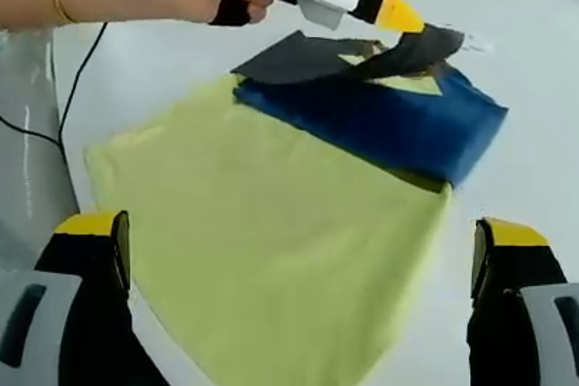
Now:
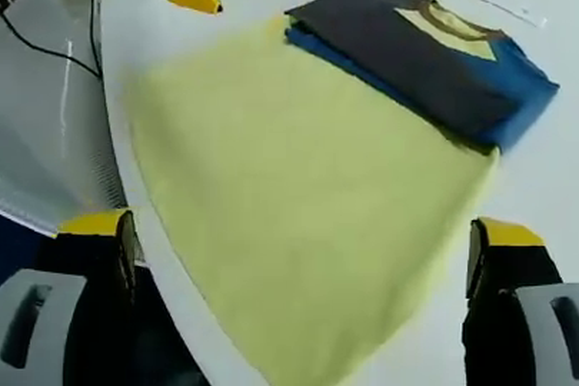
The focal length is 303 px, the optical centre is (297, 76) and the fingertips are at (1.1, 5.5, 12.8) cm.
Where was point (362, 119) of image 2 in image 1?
[314, 172]
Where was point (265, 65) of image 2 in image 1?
[215, 127]
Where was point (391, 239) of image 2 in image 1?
[354, 282]
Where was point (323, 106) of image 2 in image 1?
[275, 164]
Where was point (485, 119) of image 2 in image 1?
[434, 156]
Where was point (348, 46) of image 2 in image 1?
[295, 100]
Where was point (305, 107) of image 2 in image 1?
[258, 167]
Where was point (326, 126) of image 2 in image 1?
[280, 183]
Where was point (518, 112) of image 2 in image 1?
[467, 143]
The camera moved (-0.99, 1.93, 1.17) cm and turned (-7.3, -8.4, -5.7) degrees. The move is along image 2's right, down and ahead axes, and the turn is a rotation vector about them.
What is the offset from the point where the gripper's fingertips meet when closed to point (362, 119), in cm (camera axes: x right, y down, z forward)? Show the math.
Match in image 1: (314, 172)
Lens distortion: too large to triangulate
Estimated depth ~ 26.8 cm
Right of the camera ~ 5.9 cm
Down from the camera ~ 3.9 cm
From the fingertips = (right, down, depth) - fingertips = (5.9, 3.9, 26.8) - (1.1, 5.5, 12.8) = (4.8, -1.6, 14.0) cm
Between the fingers? no
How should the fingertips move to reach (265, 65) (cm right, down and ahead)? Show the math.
Match in image 1: (215, 127)
Lens distortion: too large to triangulate
Estimated depth ~ 34.4 cm
Right of the camera = (x - centre x) * depth / focal length = (265 - 297) * 34.4 / 303 = -3.6 cm
Down from the camera = (y - centre y) * depth / focal length = (65 - 76) * 34.4 / 303 = -1.2 cm
From the fingertips = (right, down, depth) - fingertips = (-3.6, -1.2, 34.4) - (1.1, 5.5, 12.8) = (-4.7, -6.7, 21.6) cm
Between the fingers? no
